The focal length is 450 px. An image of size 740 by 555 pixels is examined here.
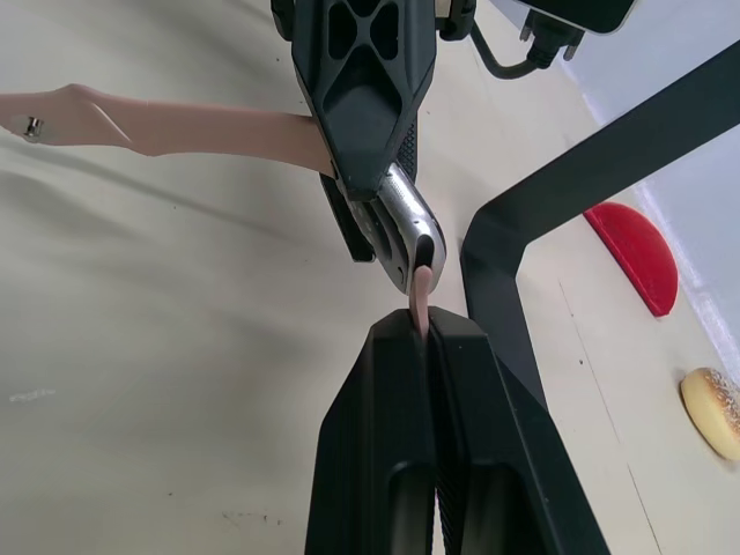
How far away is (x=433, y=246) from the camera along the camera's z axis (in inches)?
3.34

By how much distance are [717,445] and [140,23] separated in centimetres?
51.3

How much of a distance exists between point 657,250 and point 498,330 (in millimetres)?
333

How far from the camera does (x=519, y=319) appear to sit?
27.0cm

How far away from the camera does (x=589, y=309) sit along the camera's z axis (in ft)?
1.19

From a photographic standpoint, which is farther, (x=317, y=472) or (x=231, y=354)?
(x=231, y=354)

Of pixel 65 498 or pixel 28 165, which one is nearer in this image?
pixel 65 498

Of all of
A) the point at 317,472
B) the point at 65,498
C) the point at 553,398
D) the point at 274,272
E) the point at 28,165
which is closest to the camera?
the point at 317,472

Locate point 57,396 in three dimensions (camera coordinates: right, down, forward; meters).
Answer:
(-0.076, 0.029, 0.110)

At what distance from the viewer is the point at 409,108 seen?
0.284 feet

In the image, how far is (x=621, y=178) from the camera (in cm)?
24.3

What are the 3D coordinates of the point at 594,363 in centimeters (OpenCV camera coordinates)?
(16.1, 6.2, 32.1)

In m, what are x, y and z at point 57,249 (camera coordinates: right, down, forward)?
(-0.087, -0.008, 0.126)

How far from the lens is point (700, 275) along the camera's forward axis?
0.73 m

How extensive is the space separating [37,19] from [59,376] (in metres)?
0.13

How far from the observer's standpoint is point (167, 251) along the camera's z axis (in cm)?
14.6

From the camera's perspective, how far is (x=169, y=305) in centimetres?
13.8

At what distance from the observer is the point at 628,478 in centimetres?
27.5

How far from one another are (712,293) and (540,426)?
2.720 feet

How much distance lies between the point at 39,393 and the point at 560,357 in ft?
0.90

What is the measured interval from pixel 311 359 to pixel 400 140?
0.10 m

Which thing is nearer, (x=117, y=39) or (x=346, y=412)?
(x=346, y=412)

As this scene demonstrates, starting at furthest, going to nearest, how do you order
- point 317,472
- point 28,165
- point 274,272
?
point 274,272 > point 28,165 > point 317,472
